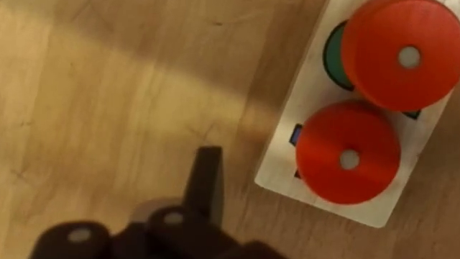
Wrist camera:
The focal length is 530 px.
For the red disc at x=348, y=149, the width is 35 millimeters.
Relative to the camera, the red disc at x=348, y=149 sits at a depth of 180 millimeters.
